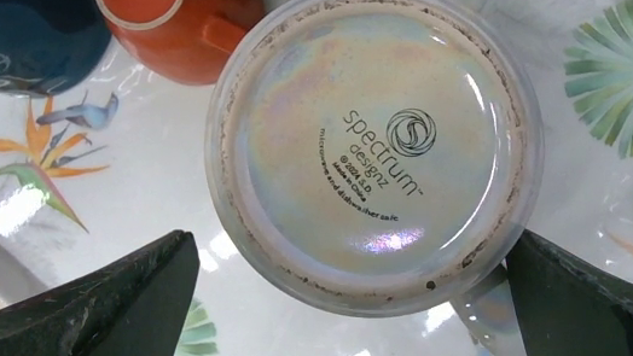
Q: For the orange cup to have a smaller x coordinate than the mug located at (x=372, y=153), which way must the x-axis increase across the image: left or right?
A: right
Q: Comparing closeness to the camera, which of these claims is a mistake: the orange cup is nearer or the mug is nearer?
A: the orange cup is nearer
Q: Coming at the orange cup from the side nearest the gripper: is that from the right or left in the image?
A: right
